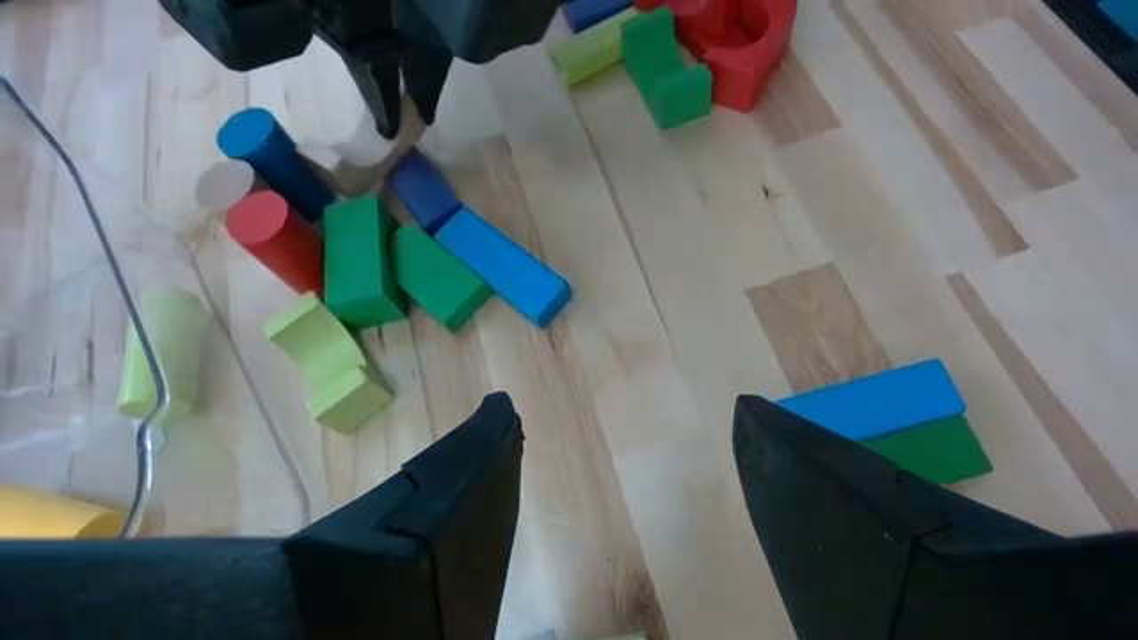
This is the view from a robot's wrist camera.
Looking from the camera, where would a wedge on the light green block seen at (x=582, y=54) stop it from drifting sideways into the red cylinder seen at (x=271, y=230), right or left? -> left
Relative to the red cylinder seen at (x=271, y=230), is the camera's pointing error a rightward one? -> yes
